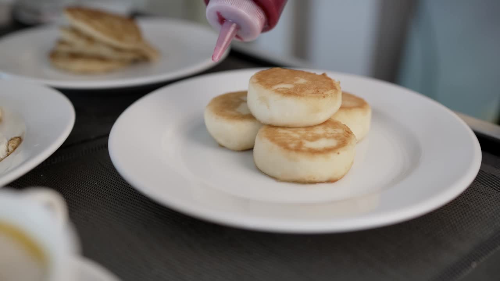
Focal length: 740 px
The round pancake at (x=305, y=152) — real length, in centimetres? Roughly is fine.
7 cm
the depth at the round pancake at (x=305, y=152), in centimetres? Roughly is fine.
50 cm
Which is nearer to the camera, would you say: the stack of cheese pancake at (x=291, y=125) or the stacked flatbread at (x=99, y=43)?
the stack of cheese pancake
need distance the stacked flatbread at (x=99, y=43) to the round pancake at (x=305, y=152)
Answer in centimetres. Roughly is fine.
37 cm
